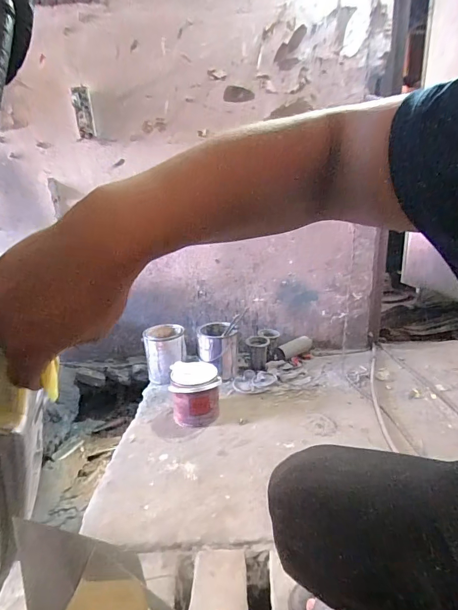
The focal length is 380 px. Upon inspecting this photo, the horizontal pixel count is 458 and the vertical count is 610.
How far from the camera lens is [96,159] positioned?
5.011 ft

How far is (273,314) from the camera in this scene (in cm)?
169.9

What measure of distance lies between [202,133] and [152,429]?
3.563ft

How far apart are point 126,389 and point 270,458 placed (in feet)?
2.952

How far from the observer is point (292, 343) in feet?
5.652

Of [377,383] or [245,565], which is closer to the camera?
[245,565]

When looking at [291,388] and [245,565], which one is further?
[291,388]

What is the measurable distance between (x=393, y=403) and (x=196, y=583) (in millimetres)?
922

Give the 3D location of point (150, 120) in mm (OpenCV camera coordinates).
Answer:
(-299, -705, 1441)

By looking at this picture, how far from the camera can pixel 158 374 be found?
4.911 feet

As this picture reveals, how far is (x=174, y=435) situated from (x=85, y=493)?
1.355 feet

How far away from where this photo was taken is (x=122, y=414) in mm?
1756

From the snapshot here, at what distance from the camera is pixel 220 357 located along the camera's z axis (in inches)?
58.43

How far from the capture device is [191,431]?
121.3cm

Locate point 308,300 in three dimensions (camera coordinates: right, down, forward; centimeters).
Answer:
(35.5, -1.9, 168.7)

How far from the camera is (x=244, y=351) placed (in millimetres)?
1748

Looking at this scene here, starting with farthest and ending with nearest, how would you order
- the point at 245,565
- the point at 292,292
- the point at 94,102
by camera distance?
the point at 292,292 → the point at 94,102 → the point at 245,565

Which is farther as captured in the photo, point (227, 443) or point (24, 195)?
point (24, 195)

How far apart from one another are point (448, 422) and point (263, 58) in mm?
1423

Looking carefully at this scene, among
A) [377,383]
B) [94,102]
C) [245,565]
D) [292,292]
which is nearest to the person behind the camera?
[245,565]

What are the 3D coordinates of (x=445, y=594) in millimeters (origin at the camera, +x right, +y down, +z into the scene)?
(213, 285, 372)

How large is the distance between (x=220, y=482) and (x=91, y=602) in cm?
88.4

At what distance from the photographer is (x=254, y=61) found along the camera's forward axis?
1.383 meters
